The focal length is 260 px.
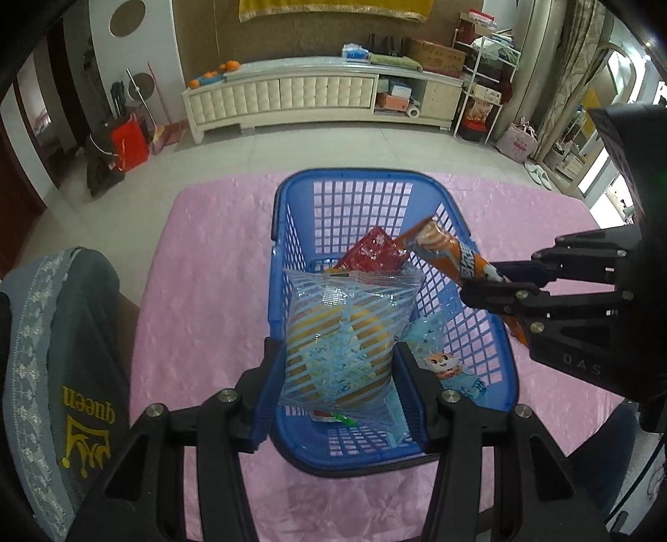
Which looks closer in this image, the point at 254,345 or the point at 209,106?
the point at 254,345

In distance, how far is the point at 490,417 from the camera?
62 mm

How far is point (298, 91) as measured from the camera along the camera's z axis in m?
1.13

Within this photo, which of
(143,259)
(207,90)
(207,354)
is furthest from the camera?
(207,90)

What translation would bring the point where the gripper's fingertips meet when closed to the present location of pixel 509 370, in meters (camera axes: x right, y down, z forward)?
(0.128, 0.033, 0.018)

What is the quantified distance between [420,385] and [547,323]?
68 millimetres

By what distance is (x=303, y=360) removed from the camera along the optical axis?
0.10 metres

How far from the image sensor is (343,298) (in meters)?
0.11

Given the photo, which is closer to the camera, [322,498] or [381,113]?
[322,498]

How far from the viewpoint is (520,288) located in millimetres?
111

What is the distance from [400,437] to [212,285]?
0.28 metres

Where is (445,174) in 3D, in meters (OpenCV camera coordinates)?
(0.224, -0.217, 0.465)

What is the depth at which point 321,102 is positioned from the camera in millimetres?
1216

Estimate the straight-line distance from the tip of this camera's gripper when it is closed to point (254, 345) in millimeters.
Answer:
177

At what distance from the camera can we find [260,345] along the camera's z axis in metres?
0.28

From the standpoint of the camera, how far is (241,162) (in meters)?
1.14

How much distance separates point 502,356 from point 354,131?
1.50m

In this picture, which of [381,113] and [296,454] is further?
[381,113]

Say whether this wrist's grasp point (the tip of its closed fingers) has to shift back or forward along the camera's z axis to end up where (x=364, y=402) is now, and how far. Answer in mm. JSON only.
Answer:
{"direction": "back", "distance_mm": 34}

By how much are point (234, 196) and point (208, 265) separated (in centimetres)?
14.5

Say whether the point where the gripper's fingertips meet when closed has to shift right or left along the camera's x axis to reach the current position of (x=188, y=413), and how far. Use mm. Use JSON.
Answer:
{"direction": "left", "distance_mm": 49}

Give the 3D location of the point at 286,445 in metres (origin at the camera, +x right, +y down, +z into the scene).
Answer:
(-0.029, 0.095, 0.121)

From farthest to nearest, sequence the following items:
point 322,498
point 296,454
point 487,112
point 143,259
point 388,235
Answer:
point 487,112 > point 143,259 > point 388,235 > point 322,498 > point 296,454

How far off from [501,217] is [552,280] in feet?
1.25

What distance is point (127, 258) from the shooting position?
842 mm

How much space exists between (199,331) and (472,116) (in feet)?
6.13

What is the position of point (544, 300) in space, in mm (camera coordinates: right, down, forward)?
(103, 11, 96)
